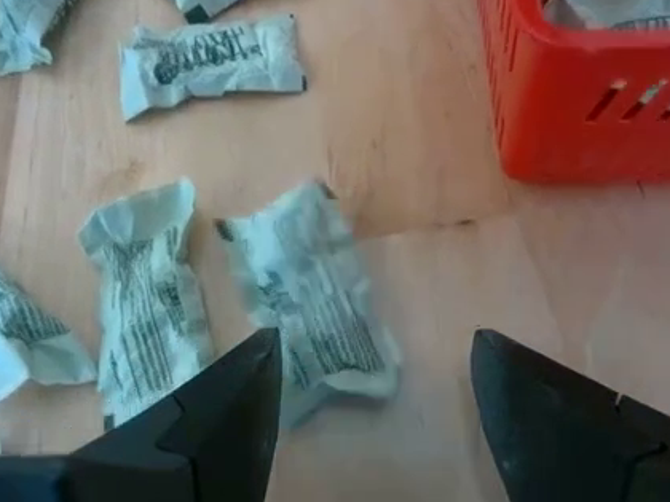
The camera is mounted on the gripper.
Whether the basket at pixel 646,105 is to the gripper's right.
yes
